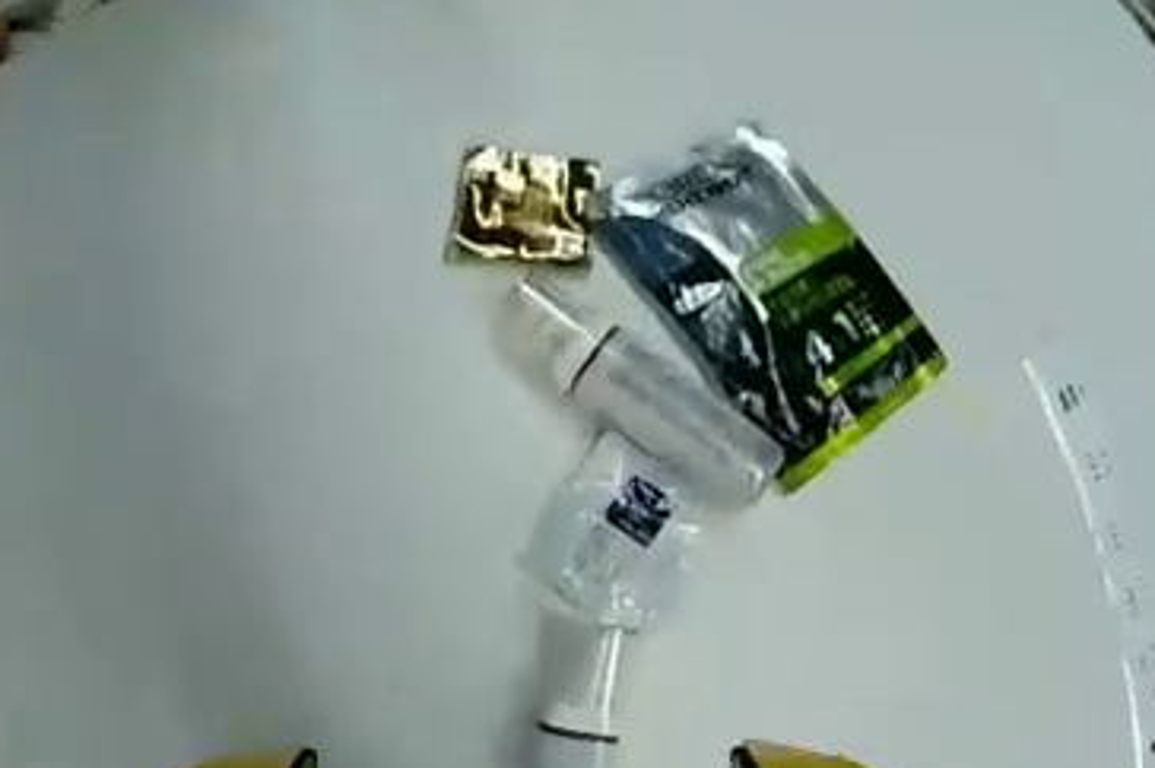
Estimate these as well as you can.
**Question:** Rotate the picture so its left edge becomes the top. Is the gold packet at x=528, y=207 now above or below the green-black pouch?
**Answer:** above

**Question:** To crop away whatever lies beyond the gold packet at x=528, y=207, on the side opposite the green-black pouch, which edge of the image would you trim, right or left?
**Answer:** left

